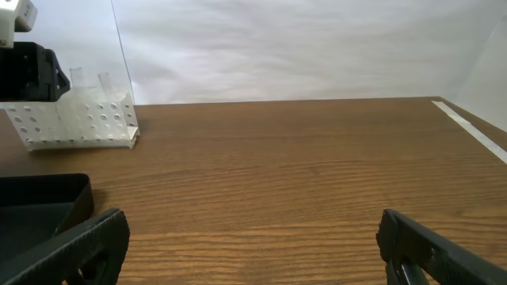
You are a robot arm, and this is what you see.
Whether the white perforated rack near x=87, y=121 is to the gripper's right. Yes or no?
no
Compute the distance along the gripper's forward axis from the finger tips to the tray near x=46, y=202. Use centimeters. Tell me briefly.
15.1 cm from the fingertips.
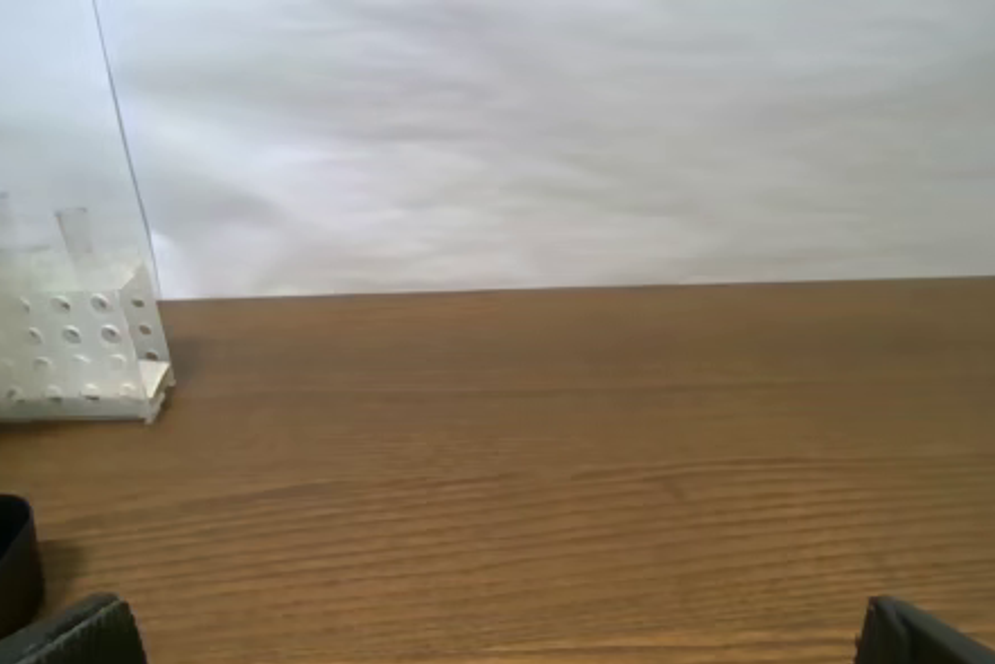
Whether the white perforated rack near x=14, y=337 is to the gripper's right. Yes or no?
no
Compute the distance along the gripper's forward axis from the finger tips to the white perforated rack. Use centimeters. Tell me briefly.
28.8 cm from the fingertips.
